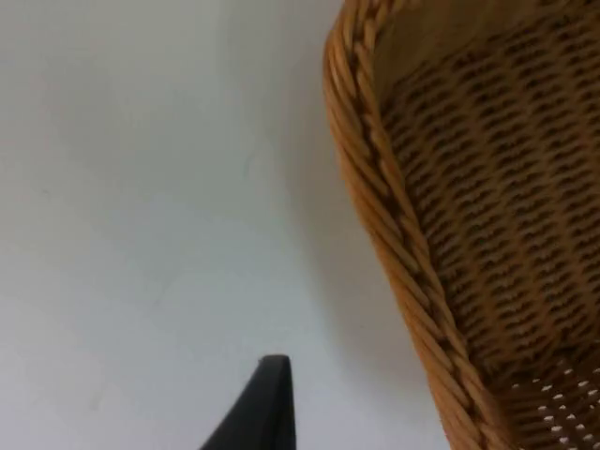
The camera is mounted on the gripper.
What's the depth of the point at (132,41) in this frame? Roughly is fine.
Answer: around 23cm
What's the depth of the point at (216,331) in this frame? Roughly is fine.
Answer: around 24cm
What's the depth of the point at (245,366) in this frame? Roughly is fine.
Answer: around 24cm
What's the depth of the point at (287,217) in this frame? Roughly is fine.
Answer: around 25cm
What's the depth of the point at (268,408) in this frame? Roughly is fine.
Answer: around 12cm
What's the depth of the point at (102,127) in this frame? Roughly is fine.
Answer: around 23cm
